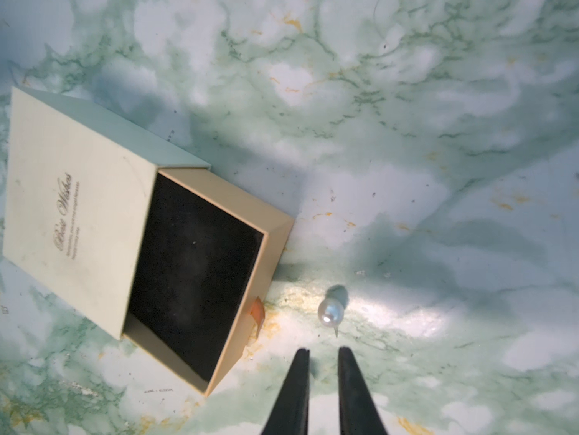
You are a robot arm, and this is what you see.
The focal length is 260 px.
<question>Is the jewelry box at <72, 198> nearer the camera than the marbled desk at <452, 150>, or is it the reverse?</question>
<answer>marbled desk</answer>
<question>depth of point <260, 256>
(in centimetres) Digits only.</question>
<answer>10.8</answer>
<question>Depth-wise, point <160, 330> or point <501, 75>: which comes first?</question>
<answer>point <501, 75></answer>
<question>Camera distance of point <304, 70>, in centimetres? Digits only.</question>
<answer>12.3</answer>
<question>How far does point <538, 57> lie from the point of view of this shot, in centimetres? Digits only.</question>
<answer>8.9</answer>
